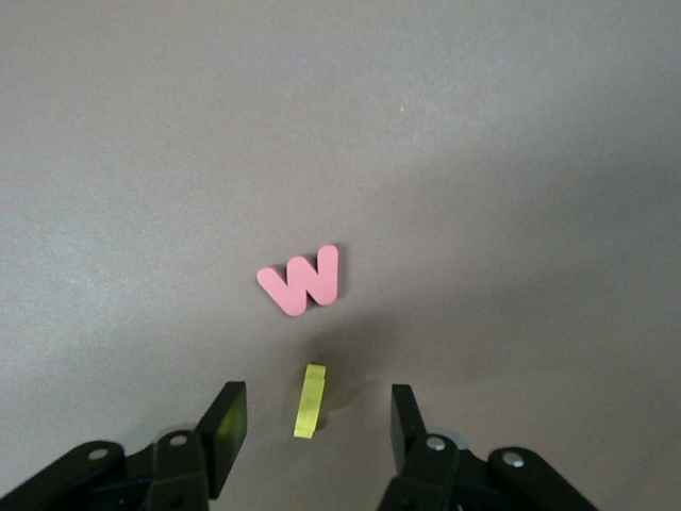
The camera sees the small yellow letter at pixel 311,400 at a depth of 170 millimeters.
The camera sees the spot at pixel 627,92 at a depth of 175 millimeters.
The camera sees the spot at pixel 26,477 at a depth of 190 millimeters.
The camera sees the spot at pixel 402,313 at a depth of 183 millimeters.
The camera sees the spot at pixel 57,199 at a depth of 178 millimeters.
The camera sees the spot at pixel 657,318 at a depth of 185 millimeters.
